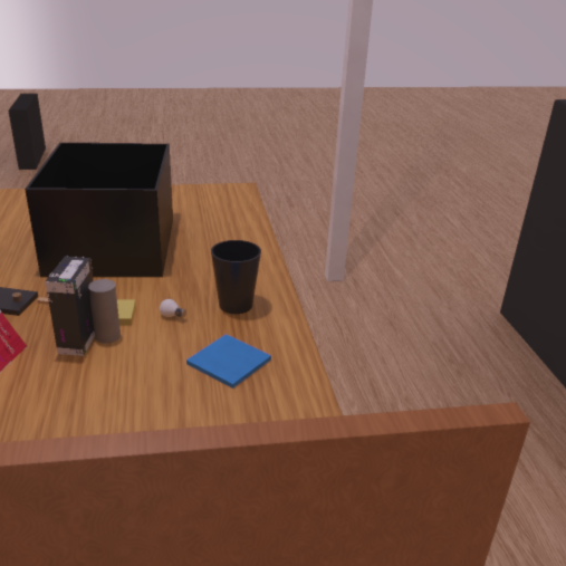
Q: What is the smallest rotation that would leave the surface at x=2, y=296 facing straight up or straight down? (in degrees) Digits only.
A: 0
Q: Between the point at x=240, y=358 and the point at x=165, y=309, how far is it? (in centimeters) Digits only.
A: 16.7
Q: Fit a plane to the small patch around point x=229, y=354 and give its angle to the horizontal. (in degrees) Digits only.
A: 0
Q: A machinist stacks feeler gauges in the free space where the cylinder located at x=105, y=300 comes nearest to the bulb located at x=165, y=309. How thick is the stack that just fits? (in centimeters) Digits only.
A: 7.3
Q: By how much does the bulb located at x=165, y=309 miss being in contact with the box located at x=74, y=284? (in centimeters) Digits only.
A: 9.7
